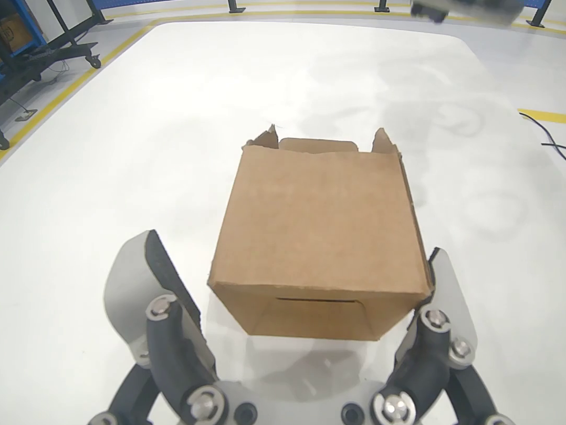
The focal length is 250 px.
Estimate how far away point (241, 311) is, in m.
0.115
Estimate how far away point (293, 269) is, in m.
0.094
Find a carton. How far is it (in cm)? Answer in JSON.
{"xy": [319, 230], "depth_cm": 10.4}
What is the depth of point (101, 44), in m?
2.140
